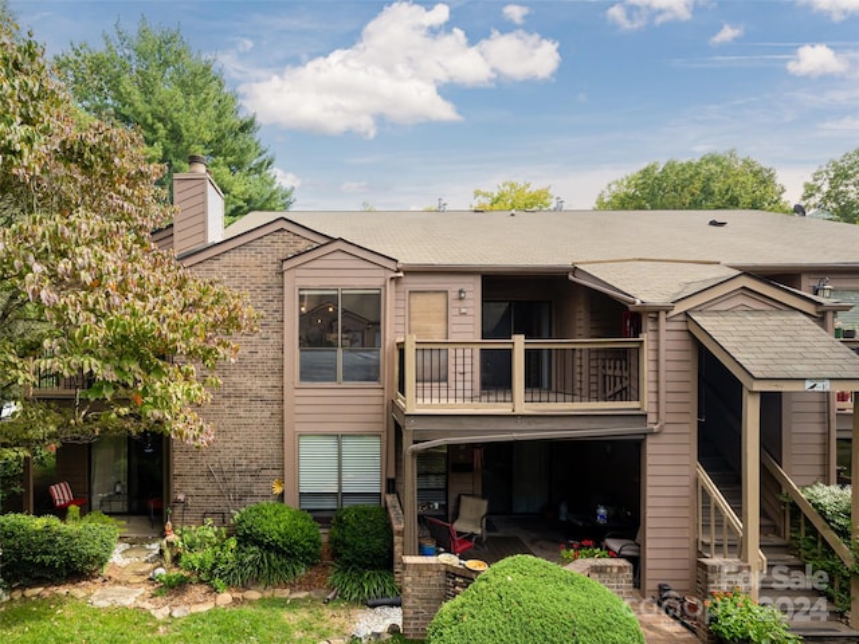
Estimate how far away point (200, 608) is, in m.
7.566
